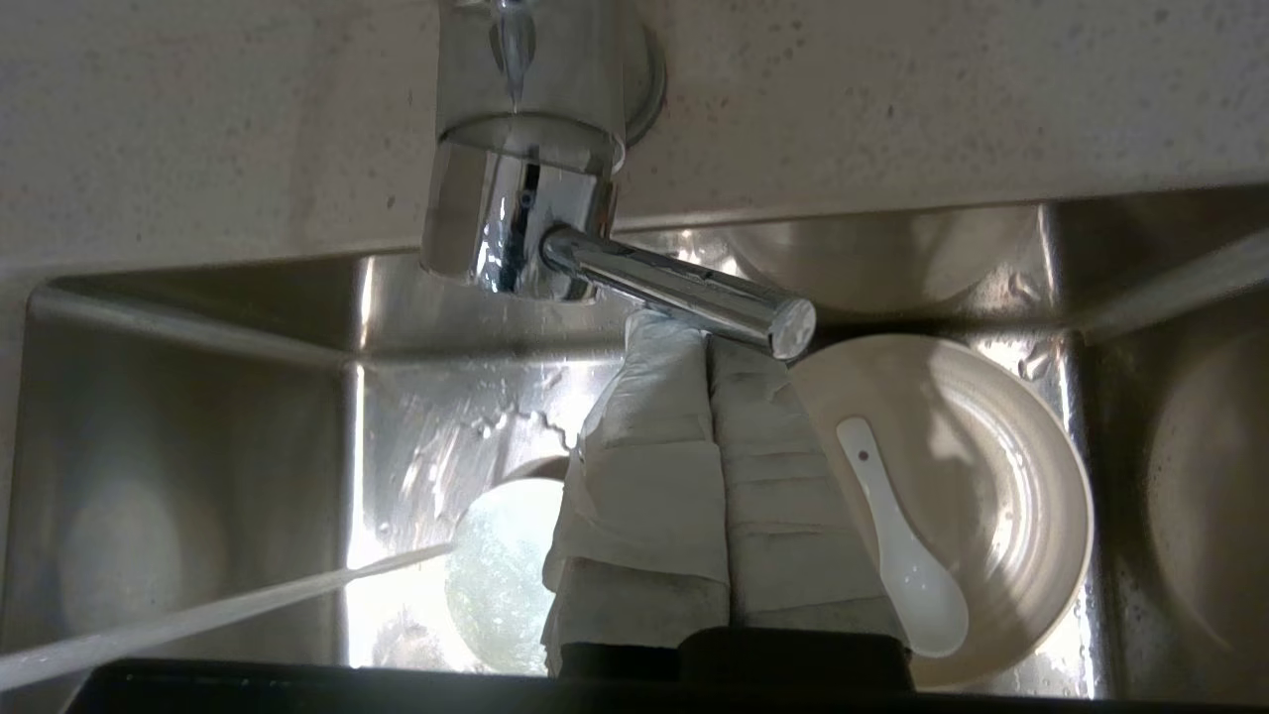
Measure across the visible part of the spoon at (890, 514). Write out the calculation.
Real size ≈ 14.1 cm
Endpoints: (848, 419), (951, 653)
Size in the image = √((951 - 848)² + (653 - 419)²) = 256 px
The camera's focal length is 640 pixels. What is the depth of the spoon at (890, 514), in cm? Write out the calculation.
Distance from the camera = focal length · real size / size in the image = 640 · 14.1 / 256 = 35.2 cm
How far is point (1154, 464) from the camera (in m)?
0.326
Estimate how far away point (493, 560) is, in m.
0.406
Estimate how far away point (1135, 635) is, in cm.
33.8
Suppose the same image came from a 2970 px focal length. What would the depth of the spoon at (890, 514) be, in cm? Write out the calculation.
Distance from the camera = focal length · real size / size in the image = 2970 · 14.1 / 256 = 163.6 cm
